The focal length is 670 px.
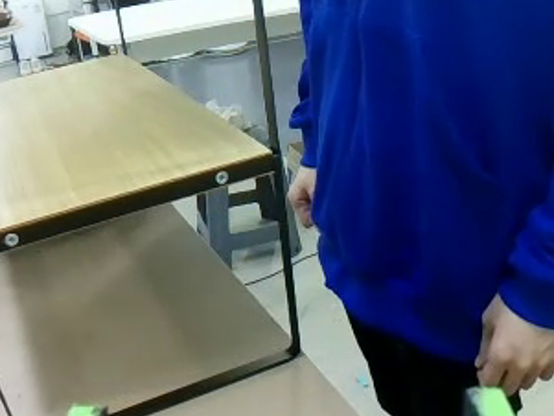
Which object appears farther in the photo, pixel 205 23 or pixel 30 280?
pixel 205 23

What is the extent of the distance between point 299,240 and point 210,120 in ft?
6.532

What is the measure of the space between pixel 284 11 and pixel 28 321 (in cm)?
166.7

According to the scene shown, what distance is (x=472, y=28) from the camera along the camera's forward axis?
46.6cm

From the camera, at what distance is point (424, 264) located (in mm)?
588

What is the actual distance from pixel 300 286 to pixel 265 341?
1.659 meters

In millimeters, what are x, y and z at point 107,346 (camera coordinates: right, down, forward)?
(-135, 111, 508)

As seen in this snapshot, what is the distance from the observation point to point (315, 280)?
2175mm

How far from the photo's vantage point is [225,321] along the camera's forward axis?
0.532m

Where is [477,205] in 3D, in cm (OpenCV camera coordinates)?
(16.6, -0.3, 53.1)

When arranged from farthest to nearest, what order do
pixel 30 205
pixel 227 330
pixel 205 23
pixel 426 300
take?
pixel 205 23, pixel 426 300, pixel 227 330, pixel 30 205

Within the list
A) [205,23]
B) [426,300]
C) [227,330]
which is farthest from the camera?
[205,23]

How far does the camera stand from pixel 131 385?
46.5 cm

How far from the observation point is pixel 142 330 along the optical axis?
52.7 cm

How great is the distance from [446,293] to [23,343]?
0.376 m

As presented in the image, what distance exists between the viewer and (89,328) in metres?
0.534

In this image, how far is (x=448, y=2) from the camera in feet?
1.543

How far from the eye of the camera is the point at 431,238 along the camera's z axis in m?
0.568

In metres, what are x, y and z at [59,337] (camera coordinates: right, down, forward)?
(-0.181, 0.108, 0.524)

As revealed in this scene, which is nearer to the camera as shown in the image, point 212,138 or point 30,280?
point 212,138

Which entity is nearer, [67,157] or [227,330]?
[67,157]

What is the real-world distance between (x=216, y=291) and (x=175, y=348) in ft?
0.271

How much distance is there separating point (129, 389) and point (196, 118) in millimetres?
204
